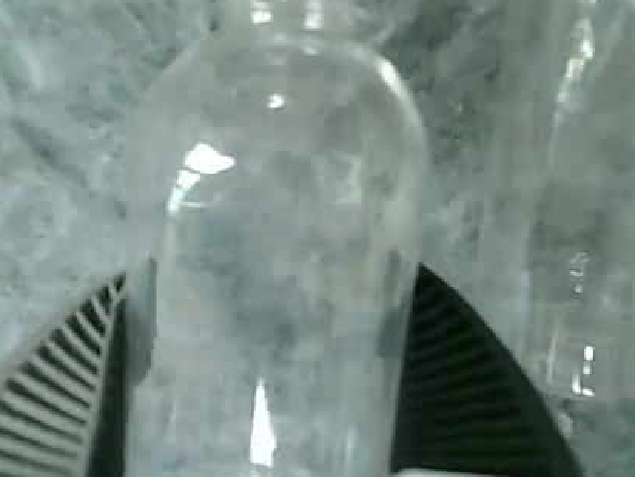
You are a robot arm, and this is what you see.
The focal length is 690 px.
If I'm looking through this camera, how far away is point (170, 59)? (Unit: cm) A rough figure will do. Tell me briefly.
The depth is 14 cm.

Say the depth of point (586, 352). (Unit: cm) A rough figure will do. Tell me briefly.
16 cm.

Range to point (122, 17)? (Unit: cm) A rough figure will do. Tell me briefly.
Maybe 14 cm.

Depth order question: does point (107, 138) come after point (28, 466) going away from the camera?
Yes

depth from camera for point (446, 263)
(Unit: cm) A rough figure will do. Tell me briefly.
Roughly 16 cm.

